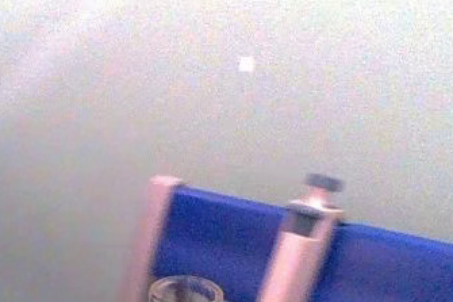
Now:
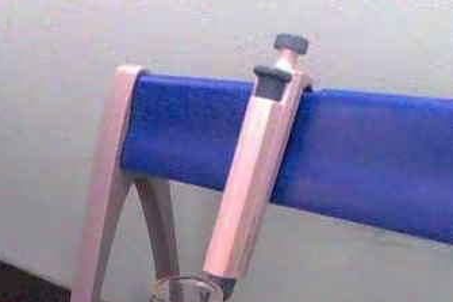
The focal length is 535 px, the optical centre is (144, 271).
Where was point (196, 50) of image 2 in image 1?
[230, 157]
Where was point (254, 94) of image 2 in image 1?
[286, 228]
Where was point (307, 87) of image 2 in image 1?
[339, 223]
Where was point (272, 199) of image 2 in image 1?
out of view
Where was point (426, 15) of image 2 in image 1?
out of view
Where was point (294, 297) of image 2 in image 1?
out of view
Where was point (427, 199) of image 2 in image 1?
out of view
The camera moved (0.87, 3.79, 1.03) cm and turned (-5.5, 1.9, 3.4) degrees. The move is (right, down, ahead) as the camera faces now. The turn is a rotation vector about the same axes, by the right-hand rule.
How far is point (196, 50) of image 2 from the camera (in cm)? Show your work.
In image 1: (230, 157)
Lens distortion: small
Corrected for the turn = (230, 157) rotated by (5.5, -1.9, -3.4) degrees = (205, 98)
Disparity in y = 98 − 50 = 48 px
Pixels from centre = 98 − 271 = -173 px
Depth = (focal length × move down − pixels from centre × move ahead) ÷ disparity = (535 × 3.79 − (-173) × 1.03) ÷ 48 = (2027.65 − (-178.19)) ÷ 48 = 2205.84 ÷ 48 = 46.0 cm
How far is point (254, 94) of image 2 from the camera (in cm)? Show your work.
In image 1: (286, 228)
Lens distortion: small
Corrected for the turn = (286, 228) rotated by (5.5, -1.9, -3.4) degrees = (265, 168)
Disparity in y = 168 − 94 = 74 px
Pixels from centre = 168 − 271 = -103 px
Depth = (focal length × move down − pixels from centre × move ahead) ÷ disparity = (535 × 3.79 − (-103) × 1.03) ÷ 74 = (2027.65 − (-106.09)) ÷ 74 = 2133.74 ÷ 74 = 28.8 cm
